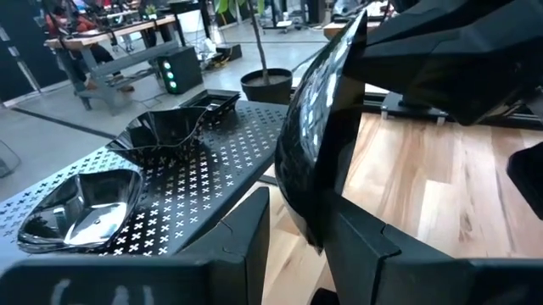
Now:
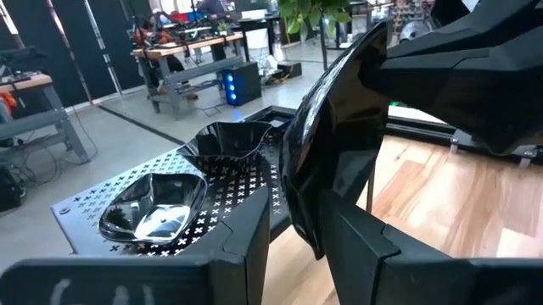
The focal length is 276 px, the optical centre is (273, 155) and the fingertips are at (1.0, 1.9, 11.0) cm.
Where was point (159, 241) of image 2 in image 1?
[94, 244]
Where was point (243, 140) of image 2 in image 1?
[179, 127]
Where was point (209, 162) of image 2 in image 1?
[144, 154]
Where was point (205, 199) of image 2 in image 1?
[143, 193]
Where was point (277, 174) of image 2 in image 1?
[219, 158]
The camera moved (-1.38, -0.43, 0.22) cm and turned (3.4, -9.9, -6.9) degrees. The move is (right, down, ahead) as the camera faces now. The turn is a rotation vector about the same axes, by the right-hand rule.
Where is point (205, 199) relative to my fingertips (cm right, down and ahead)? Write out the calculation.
Same point in image 1: (143, 193)
Lens distortion: small
Without the rotation = (143, 193) rotated by (-3.4, 9.9, 6.9) degrees = (192, 195)
Shift in x = 192 - 205 = -13 px
Pixels from centre = 192 - 273 = -81 px
Depth = (focal length * move right - pixels from centre * move ahead) / shift = (276 * (-1.38) - (-81) * 0.22) / (-13) = (-380.88 - (-17.82)) / (-13) = -363.06 / (-13) = 27.9 cm
Right of the camera = (x - centre x) * depth / focal length = (205 - 273) * 27.9 / 276 = -6.9 cm
Down from the camera = (y - centre y) * depth / focal length = (199 - 155) * 27.9 / 276 = 4.4 cm
Offset = (right, down, depth) - fingertips = (-6.9, 4.4, 27.9) - (1.0, 1.9, 11.0) = (-7.9, 2.5, 16.9) cm
Between the fingers? no
